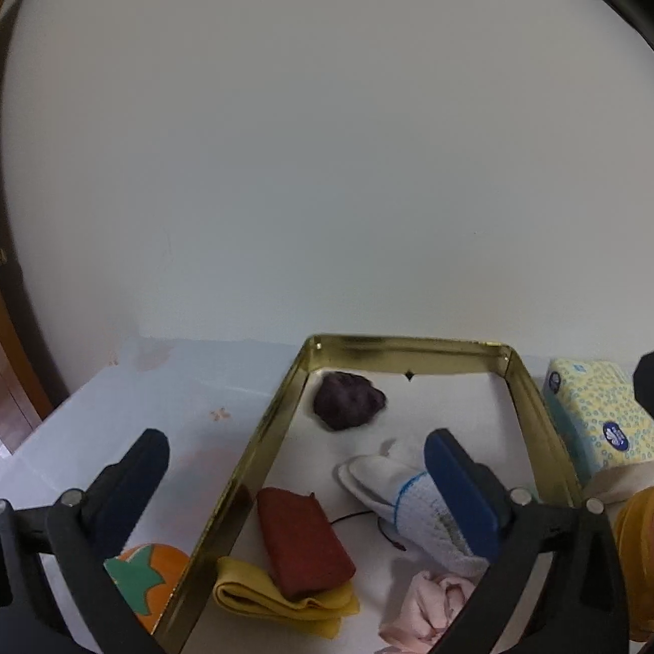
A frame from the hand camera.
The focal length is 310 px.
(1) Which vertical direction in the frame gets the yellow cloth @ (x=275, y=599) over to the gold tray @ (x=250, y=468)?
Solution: up
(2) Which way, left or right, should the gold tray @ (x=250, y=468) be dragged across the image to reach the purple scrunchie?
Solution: right
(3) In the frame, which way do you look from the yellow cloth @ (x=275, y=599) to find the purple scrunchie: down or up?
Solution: up
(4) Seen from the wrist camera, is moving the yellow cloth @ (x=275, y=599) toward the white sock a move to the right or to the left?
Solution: right
